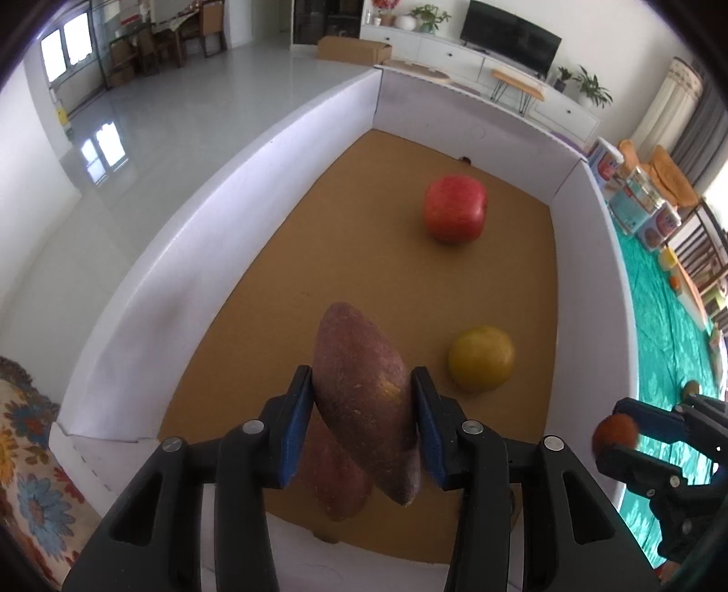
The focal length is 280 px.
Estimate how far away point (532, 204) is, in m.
0.321
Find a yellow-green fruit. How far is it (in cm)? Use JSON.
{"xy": [481, 356], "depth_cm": 17.2}
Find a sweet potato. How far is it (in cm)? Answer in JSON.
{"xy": [362, 391], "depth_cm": 9.0}
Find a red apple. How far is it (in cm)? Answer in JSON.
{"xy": [456, 202], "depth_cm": 21.9}
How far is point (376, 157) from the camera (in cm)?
31.5
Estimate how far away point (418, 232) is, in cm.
26.5
